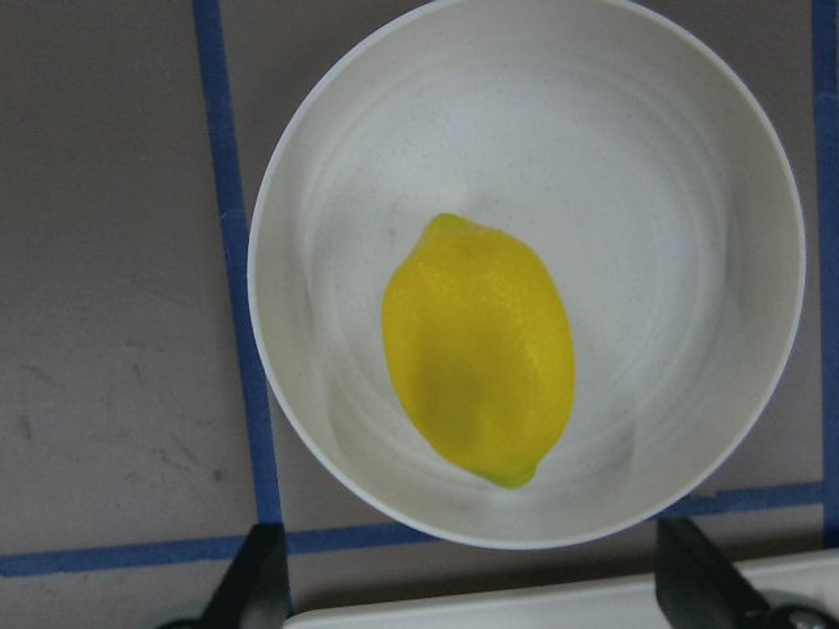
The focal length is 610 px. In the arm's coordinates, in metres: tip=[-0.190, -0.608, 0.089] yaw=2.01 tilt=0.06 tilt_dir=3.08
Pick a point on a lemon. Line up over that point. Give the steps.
Lemon: at (476, 330)
Where the gripper would land: (454, 479)
Error right in the image ≈ 0.006 m
Error up in the image ≈ 0.051 m
Image right, in the arm's axes = (cos(yaw), sin(yaw)) = (cos(2.01), sin(2.01)) = (-0.425, 0.905)
Image up, in the arm's axes = (-sin(yaw), cos(yaw)) = (-0.905, -0.425)
Move = error right · image right + error up · image up = 0.006 · (-0.425, 0.905) + 0.051 · (-0.905, -0.425) = (-0.049, -0.016) m
New position = tip + move = (-0.190, -0.608) + (-0.049, -0.016) = (-0.239, -0.624) m
Distance to move = √((-0.049)² + (-0.016)²) = 0.052 m
Lined up already (within 0.02 m)? 0.052 ≥ 0.02, so no
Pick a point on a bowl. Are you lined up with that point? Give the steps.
Bowl: at (578, 125)
Where the gripper would land: (454, 479)
Error right in the image ≈ 0.052 m
Error up in the image ≈ 0.123 m
Image right, in the arm's axes = (cos(yaw), sin(yaw)) = (cos(2.01), sin(2.01)) = (-0.425, 0.905)
Image up, in the arm's axes = (-sin(yaw), cos(yaw)) = (-0.905, -0.425)
Move = error right · image right + error up · image up = 0.052 · (-0.425, 0.905) + 0.123 · (-0.905, -0.425) = (-0.133, -0.005) m
New position = tip + move = (-0.190, -0.608) + (-0.133, -0.005) = (-0.323, -0.613) m
Distance to move = √((-0.133)² + (-0.005)²) = 0.133 m
Lined up (within 0.02 m)? 0.133 ≥ 0.02, so no
